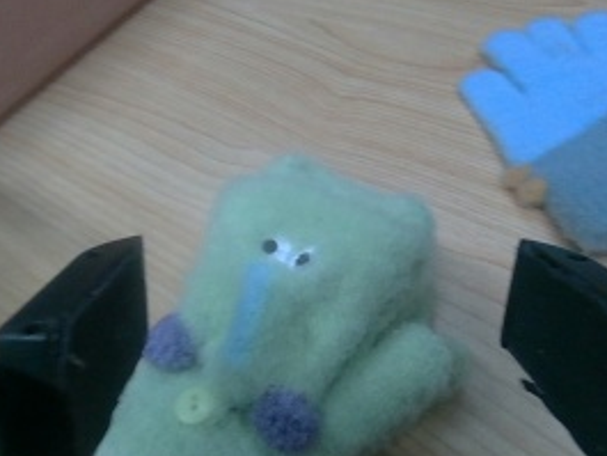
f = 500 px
Operator: Judge whether point (603, 186) lies more than 10 inches away from the camera. Format: JSON
Robot: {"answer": false}
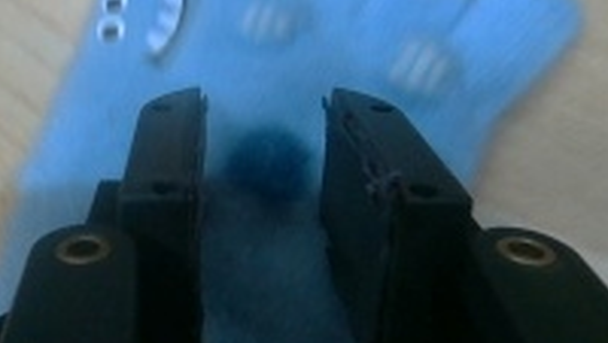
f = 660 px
Operator: Judge whether point (378, 62) lies more than 9 inches away from the camera. Format: JSON
Robot: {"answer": false}
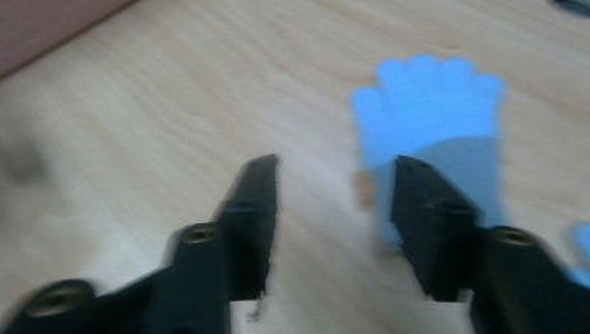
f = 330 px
Operator: Judge whether point (382, 244) lies more than 3 inches away from the camera. Format: JSON
Robot: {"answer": true}
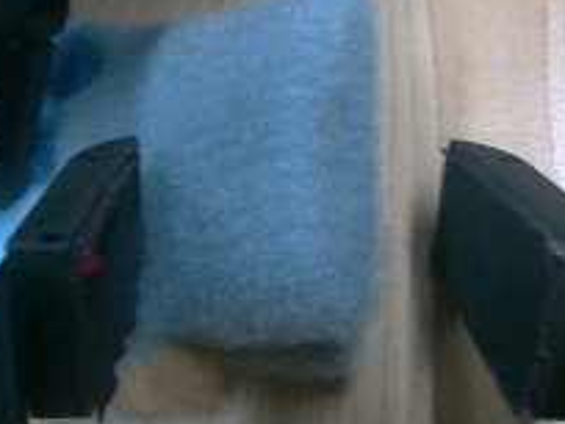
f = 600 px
Operator: Judge whether point (112, 170) lies more than 5.2 inches away from the camera. Format: JSON
Robot: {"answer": false}
